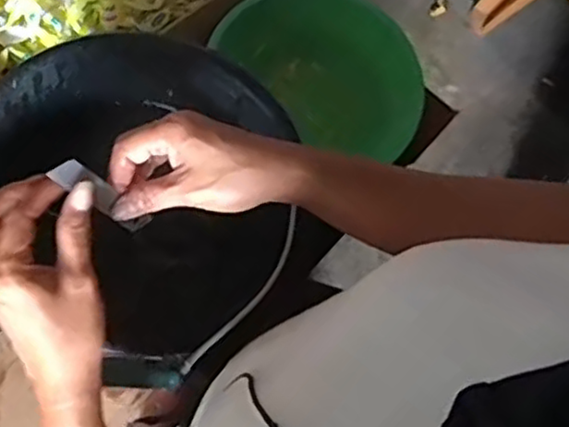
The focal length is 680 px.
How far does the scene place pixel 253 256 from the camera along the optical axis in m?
0.776

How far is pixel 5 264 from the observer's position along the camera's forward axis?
382mm

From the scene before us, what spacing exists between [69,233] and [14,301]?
0.176 ft

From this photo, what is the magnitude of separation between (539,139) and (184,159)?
4.544 ft

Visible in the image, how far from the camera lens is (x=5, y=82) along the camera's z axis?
521 mm

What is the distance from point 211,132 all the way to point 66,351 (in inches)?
6.52

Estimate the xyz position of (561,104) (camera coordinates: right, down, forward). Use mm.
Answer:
(613, -254, 1738)

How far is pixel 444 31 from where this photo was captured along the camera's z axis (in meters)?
1.760

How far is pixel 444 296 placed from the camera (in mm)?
323

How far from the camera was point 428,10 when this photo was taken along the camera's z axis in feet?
5.722

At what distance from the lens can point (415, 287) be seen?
0.343 m

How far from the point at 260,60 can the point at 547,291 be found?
553 mm

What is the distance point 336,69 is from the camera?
0.806 metres

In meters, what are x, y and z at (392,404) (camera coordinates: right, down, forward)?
(0.041, 0.078, 0.295)

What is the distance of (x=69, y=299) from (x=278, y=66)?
1.584 ft

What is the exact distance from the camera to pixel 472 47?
5.887 feet

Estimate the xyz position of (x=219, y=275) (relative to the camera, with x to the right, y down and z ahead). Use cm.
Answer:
(-7.7, 7.0, 76.5)

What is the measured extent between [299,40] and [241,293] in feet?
0.975
